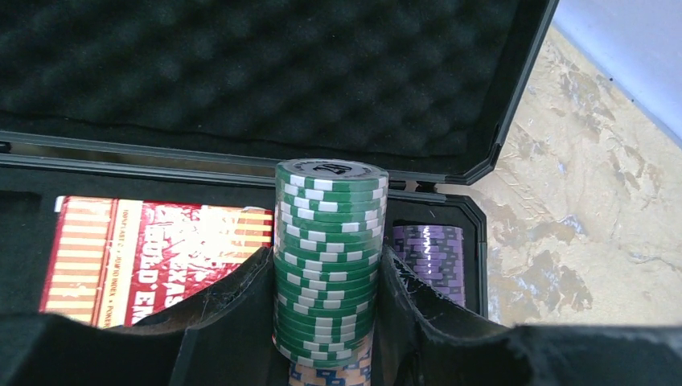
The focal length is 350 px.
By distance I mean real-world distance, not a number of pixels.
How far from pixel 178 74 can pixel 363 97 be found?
3.66 inches

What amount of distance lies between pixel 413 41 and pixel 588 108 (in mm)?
220

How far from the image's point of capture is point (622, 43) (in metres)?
0.314

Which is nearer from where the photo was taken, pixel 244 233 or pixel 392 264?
pixel 392 264

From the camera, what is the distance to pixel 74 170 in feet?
0.517

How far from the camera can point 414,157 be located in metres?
0.200

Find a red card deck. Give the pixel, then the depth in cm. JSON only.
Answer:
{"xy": [137, 254], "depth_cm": 15.0}

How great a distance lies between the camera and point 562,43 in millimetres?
312

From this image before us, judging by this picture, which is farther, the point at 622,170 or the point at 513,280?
the point at 622,170

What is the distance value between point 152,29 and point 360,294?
150mm

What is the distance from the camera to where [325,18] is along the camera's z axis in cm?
16.7

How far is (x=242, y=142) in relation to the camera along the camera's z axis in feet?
0.588

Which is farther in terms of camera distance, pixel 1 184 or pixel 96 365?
pixel 1 184

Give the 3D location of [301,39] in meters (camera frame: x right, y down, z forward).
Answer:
(-0.022, -0.077, 0.169)

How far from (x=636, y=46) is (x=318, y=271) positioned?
0.372 metres

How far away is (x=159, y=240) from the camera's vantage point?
153mm

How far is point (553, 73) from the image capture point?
11.91 inches

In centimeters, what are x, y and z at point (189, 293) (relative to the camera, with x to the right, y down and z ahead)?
(-6.9, 4.3, 15.1)
